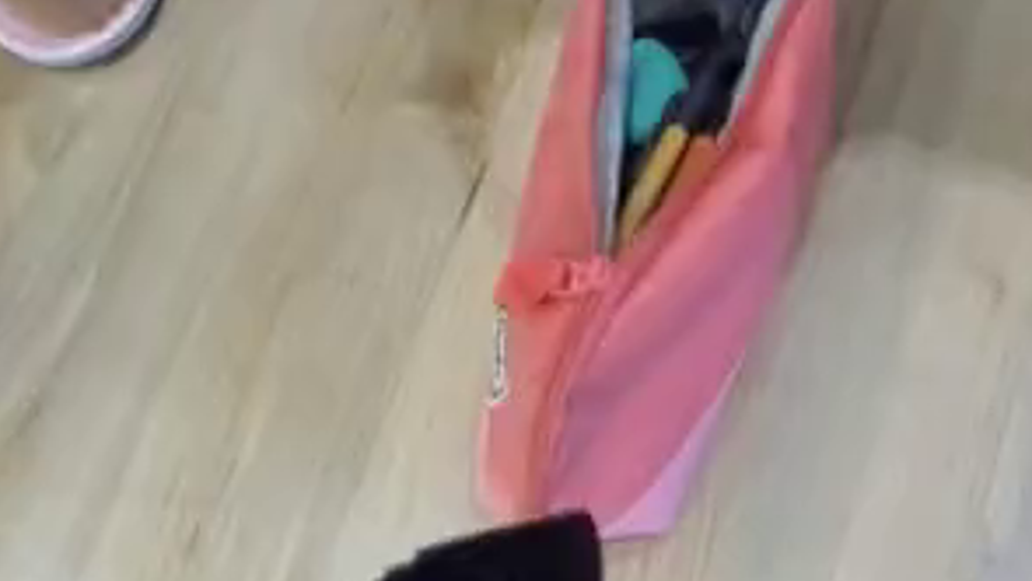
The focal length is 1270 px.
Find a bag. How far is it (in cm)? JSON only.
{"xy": [631, 309], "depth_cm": 40.1}
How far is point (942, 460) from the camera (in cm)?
47.7
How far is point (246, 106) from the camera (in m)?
0.54
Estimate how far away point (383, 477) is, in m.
0.49
